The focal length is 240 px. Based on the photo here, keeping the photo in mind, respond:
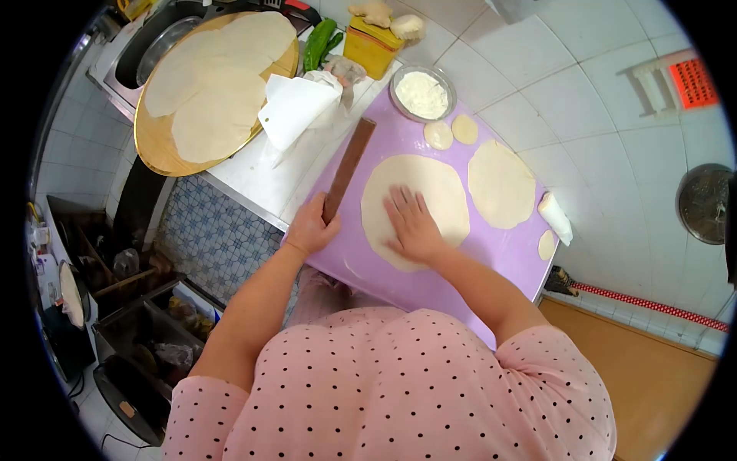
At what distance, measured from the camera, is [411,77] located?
1.444ft

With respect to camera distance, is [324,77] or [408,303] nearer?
[324,77]

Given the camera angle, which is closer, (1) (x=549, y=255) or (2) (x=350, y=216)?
(2) (x=350, y=216)

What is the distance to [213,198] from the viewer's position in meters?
1.040

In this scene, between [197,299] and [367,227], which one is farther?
[197,299]

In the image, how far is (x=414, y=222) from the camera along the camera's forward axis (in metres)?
0.470

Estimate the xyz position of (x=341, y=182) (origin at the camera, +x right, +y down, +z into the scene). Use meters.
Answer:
(-0.067, -0.074, 0.357)

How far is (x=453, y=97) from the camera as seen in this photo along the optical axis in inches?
17.30

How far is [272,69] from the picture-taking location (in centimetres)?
35.9

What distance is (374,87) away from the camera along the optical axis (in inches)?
17.73

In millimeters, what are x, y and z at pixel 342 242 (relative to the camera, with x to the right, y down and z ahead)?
(-84, 23, 457)

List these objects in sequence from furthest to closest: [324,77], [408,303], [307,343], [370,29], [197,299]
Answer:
1. [197,299]
2. [408,303]
3. [324,77]
4. [370,29]
5. [307,343]

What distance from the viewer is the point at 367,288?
1.581 feet

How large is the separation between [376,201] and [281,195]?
18.8cm

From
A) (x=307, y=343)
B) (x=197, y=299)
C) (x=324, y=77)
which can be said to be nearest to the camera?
(x=307, y=343)

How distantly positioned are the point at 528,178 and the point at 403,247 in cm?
42.4

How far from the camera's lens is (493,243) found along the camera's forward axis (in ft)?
1.841

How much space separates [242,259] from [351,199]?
0.967 m

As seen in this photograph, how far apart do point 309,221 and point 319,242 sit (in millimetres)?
38

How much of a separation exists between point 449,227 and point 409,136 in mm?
218

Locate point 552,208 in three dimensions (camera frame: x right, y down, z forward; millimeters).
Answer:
(507, -66, 585)

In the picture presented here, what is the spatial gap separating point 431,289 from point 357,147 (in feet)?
1.132

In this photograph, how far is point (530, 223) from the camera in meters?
0.594
